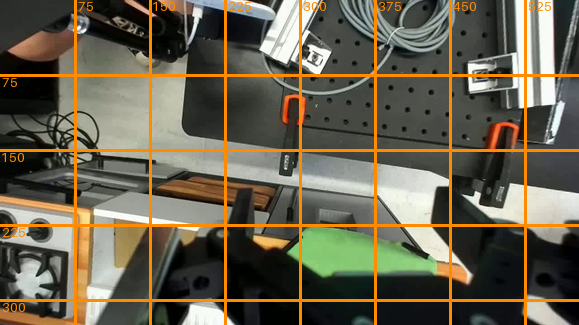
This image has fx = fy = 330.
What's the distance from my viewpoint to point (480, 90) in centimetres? 41.5
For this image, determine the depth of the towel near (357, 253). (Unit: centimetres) 59.8
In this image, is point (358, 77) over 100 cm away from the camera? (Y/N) N
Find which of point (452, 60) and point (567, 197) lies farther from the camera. point (567, 197)
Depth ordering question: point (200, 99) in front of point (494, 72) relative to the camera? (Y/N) N
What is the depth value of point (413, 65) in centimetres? 42.4
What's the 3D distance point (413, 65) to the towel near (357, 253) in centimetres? 33.8
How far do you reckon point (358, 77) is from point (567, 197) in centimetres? 106.7
